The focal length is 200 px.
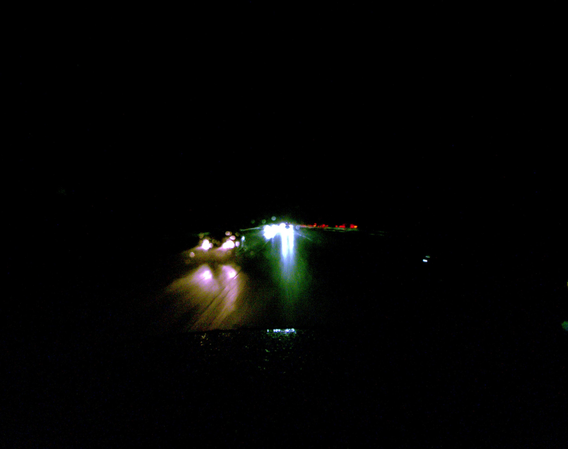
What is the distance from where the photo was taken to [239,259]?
10.2 meters

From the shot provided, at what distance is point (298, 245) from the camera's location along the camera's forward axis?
15.9 meters

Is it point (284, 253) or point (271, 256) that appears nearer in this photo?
point (271, 256)

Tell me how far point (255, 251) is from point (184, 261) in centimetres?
419

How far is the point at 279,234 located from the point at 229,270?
81.7ft

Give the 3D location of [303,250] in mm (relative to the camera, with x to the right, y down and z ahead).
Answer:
(1181, 1524, 13108)

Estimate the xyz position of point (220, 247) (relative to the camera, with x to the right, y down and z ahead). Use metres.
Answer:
(-3.15, 1.00, 9.76)

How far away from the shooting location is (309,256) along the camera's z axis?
34.0 ft

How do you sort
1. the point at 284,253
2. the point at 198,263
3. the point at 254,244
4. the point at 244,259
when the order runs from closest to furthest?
1. the point at 198,263
2. the point at 244,259
3. the point at 284,253
4. the point at 254,244

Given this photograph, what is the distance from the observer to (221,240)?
982cm

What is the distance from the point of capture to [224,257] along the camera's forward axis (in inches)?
387

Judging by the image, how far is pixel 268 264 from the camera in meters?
8.65

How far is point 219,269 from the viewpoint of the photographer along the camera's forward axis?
7922mm

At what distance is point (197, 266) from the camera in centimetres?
883

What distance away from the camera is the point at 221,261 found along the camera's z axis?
966 centimetres

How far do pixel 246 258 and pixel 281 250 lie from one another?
303 centimetres

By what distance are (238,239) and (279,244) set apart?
610cm

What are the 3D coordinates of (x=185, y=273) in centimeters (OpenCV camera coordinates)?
(-370, 174, 740)

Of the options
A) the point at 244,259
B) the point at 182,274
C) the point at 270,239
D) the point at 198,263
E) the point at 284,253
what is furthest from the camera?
the point at 270,239

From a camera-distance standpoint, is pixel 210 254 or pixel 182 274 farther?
pixel 210 254

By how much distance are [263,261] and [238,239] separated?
234 cm

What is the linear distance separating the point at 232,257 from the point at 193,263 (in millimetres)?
1798

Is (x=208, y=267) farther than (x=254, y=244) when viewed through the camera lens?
No
